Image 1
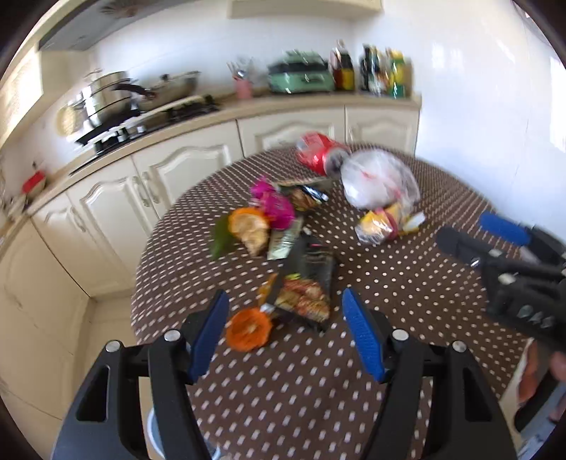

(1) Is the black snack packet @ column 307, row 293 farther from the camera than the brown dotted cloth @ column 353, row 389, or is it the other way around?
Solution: black snack packet
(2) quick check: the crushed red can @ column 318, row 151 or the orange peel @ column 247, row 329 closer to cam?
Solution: orange peel
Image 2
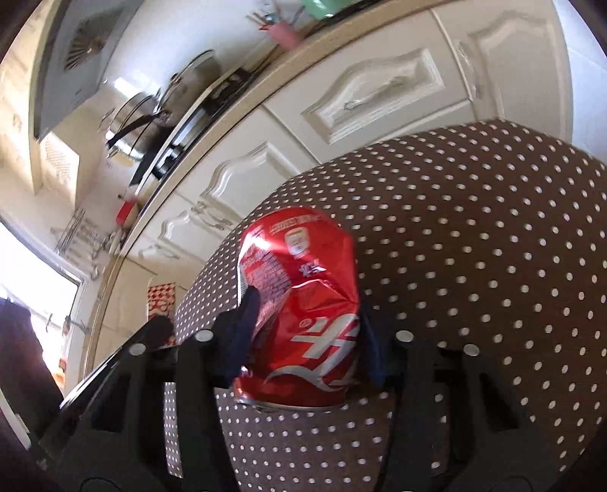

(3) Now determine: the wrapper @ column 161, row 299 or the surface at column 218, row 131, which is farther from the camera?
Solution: surface at column 218, row 131
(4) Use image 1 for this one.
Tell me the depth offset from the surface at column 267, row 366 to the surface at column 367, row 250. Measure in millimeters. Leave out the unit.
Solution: 81
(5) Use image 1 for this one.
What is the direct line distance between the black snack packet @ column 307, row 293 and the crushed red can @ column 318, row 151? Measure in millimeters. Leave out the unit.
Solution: 235
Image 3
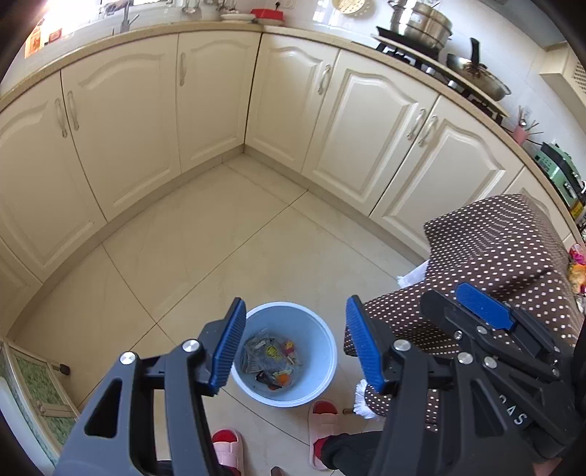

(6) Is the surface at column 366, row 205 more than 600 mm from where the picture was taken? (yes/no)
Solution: Yes
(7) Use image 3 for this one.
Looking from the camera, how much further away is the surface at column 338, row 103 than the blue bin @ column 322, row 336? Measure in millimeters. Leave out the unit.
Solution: 257
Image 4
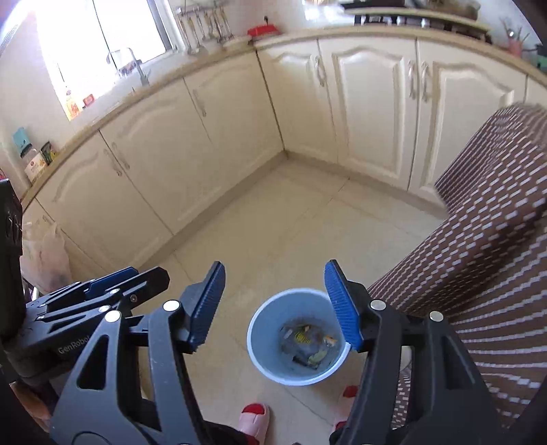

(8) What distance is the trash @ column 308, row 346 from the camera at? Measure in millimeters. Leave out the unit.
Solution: 556
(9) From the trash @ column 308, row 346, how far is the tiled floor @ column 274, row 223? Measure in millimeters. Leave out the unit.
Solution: 622
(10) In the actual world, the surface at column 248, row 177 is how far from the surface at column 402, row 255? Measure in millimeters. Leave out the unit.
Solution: 937
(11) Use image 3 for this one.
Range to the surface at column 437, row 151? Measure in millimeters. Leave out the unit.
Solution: 666
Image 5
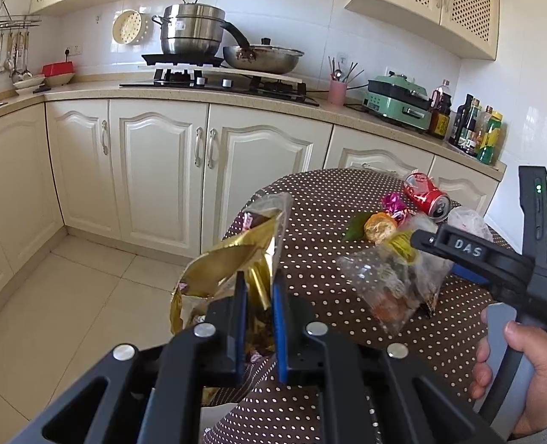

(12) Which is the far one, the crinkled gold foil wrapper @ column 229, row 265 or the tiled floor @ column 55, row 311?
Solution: tiled floor
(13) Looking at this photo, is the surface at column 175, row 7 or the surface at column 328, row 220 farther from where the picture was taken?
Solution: surface at column 175, row 7
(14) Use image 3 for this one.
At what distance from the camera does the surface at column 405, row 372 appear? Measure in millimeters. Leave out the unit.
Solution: 60
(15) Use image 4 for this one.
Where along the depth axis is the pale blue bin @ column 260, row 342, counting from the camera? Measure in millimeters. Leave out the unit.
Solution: 483
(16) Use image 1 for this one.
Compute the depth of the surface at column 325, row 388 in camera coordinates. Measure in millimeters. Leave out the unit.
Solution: 122
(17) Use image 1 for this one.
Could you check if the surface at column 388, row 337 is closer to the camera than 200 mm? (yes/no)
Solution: Yes
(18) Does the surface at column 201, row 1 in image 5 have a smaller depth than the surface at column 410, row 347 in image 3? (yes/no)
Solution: No
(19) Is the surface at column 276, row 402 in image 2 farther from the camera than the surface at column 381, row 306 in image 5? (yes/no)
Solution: No
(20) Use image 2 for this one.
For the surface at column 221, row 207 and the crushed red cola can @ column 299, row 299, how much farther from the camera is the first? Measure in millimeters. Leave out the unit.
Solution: 610
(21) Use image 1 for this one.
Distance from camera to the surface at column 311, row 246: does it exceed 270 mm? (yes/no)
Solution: No
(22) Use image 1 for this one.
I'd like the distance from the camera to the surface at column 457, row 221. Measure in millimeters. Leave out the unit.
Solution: 236
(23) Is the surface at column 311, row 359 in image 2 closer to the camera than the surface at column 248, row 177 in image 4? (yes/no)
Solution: Yes
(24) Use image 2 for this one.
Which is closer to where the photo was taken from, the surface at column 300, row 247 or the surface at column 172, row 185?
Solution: surface at column 300, row 247
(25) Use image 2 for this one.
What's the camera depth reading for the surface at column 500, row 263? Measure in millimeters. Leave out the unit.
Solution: 85
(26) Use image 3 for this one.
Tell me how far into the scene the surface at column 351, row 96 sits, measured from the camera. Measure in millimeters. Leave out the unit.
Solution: 731
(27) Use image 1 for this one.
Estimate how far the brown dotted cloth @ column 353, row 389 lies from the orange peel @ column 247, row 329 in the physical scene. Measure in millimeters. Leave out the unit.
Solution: 94
